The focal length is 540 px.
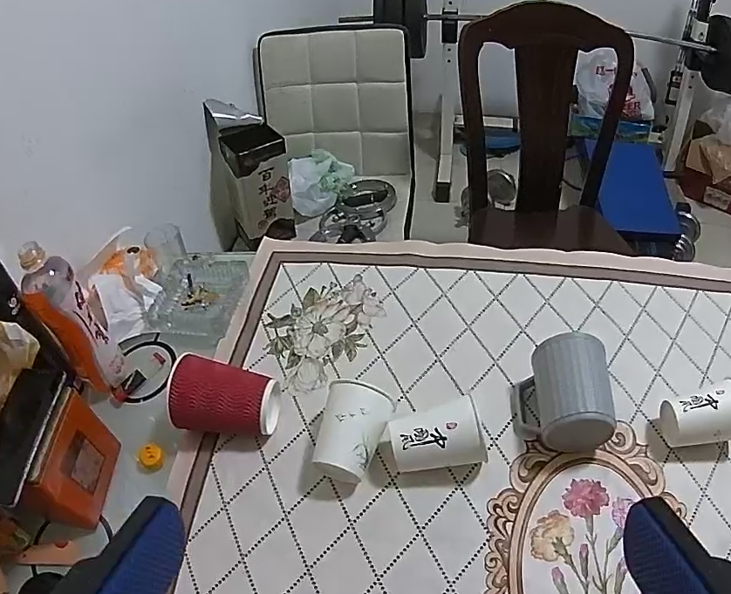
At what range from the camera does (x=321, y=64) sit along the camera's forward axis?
1301 millimetres

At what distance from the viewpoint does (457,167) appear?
87.33 inches

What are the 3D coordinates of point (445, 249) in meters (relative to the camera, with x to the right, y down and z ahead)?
(0.112, -0.067, 0.751)

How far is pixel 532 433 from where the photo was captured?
53.7cm

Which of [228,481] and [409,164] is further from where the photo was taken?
[409,164]

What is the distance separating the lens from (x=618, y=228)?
60.99 inches

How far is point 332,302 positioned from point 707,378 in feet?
1.606

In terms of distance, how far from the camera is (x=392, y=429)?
50.1 cm

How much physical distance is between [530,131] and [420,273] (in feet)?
2.199

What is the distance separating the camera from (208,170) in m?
1.142

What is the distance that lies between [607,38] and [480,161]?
0.441 metres

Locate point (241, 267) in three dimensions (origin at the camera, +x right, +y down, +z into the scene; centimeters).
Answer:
(-17.7, -4.3, 75.0)

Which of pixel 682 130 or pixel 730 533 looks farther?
pixel 682 130

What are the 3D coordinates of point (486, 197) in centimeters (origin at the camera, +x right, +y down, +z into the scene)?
(30.4, -25.6, 133.0)

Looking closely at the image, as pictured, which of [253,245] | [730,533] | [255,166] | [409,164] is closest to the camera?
[730,533]

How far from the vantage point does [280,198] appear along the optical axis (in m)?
1.195

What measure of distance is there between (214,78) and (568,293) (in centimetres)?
89.2

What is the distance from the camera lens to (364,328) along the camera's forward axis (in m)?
0.663

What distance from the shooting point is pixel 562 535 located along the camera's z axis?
0.453 meters

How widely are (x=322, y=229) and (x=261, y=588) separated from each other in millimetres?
952

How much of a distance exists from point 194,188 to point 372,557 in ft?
2.864

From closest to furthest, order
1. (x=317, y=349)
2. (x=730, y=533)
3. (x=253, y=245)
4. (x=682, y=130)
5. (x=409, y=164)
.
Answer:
(x=730, y=533) < (x=317, y=349) < (x=253, y=245) < (x=409, y=164) < (x=682, y=130)

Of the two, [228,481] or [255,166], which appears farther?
[255,166]
